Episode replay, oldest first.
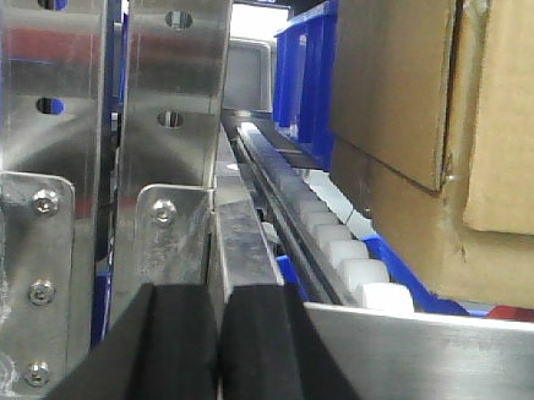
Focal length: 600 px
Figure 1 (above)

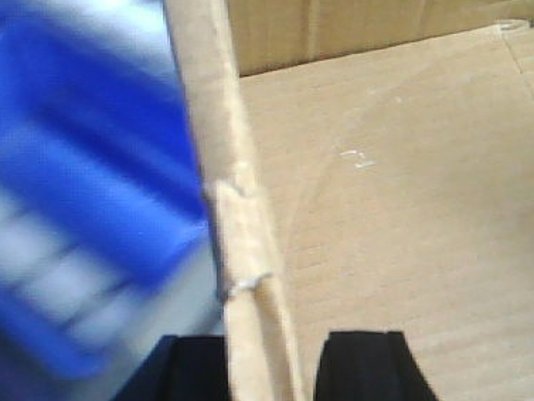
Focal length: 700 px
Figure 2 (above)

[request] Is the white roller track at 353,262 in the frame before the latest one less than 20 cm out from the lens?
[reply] Nope.
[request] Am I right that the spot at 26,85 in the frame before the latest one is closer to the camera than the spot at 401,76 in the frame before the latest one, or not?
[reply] Yep.
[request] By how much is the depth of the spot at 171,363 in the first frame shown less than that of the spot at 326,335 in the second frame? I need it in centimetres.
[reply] 17.5
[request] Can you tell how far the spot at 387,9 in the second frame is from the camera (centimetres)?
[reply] 32.5
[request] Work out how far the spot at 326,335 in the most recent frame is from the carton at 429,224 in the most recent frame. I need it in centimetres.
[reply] 7.8
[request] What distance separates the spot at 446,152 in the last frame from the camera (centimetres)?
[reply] 32.4
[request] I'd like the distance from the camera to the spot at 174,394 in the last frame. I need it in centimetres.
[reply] 9.5
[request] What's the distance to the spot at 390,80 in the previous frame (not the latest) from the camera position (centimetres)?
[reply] 39.7
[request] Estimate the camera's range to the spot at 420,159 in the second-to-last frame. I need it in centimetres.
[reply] 33.1
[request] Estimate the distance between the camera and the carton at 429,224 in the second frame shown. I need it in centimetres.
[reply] 30.9
